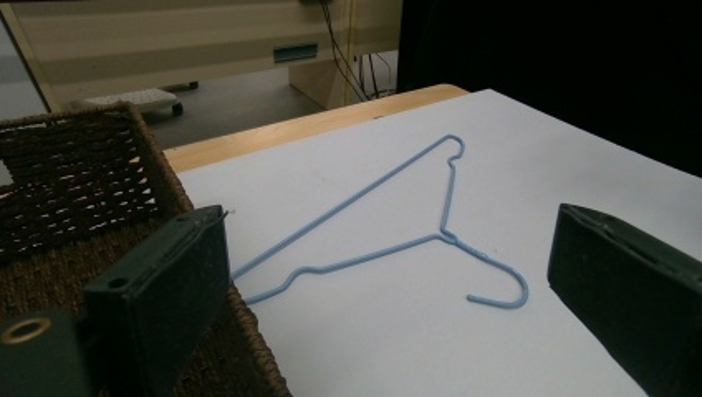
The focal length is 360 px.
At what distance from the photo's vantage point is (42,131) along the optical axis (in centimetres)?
26.9

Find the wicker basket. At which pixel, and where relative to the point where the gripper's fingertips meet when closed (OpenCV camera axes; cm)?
[73,184], offset (-24.3, -2.0, 18.6)

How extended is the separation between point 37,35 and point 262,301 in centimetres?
124.3

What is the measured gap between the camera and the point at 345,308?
0.961 feet

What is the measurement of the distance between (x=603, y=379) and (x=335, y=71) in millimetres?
1722

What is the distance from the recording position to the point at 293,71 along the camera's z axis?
209.9 cm

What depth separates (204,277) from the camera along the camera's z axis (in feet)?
0.263

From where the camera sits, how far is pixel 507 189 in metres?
0.441

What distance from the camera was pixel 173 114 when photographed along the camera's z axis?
5.756ft

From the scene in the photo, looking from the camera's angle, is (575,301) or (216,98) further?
(216,98)

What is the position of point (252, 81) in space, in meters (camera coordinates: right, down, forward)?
(-0.593, -0.703, 2.152)

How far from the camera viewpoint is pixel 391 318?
28.9cm

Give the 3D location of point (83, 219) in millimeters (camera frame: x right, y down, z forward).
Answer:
(-238, 18, 317)

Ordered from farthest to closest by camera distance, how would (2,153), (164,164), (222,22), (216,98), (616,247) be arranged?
(216,98)
(222,22)
(2,153)
(164,164)
(616,247)

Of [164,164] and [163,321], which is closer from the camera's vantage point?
[163,321]

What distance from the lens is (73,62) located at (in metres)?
1.105

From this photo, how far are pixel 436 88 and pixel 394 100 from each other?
0.114m

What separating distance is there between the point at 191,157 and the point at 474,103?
1.578ft
